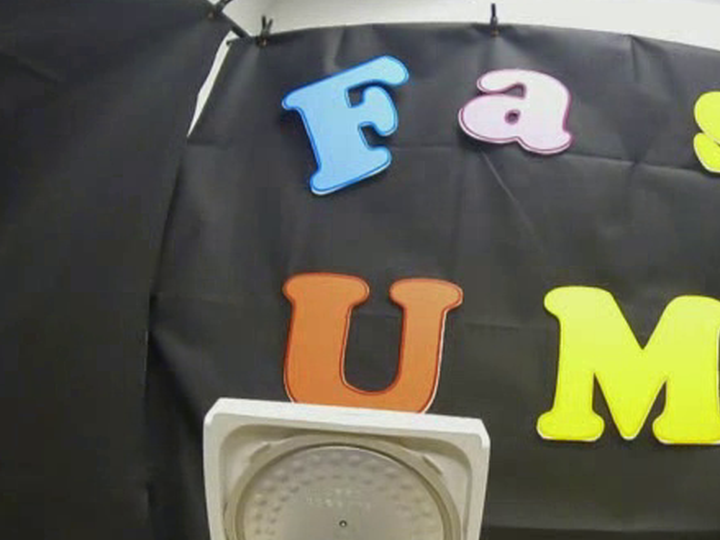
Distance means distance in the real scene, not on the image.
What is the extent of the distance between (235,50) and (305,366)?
2.920 ft

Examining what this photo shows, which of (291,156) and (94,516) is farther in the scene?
(291,156)

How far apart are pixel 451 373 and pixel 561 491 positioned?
0.965 feet

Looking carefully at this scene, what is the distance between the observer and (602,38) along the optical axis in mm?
996

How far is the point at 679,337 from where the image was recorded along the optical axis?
2.541 feet

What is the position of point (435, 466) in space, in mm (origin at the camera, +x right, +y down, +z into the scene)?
(54, 171, 372)

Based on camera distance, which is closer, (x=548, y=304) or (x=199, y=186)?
(x=548, y=304)

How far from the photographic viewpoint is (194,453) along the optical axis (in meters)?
0.883

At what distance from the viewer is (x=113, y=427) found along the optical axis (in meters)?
0.824

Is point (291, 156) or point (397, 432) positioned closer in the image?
point (397, 432)

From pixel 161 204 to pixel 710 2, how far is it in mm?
1462

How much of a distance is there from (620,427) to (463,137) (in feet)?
2.246

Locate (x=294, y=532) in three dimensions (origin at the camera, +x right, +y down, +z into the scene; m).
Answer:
(-0.064, 0.231, 0.369)

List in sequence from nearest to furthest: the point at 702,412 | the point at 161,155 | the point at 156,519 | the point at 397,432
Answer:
the point at 397,432, the point at 702,412, the point at 156,519, the point at 161,155

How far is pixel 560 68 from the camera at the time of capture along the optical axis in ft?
3.276

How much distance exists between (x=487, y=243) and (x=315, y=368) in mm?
394

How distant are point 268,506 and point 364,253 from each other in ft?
2.106

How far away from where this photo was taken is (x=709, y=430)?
0.695 metres

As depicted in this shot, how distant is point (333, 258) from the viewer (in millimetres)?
967

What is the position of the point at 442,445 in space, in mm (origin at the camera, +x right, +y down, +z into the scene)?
(60, 151, 374)

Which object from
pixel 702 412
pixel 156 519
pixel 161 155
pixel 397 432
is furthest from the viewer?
pixel 161 155

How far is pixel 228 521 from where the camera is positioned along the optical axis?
0.369 metres

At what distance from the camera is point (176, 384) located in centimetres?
91.5
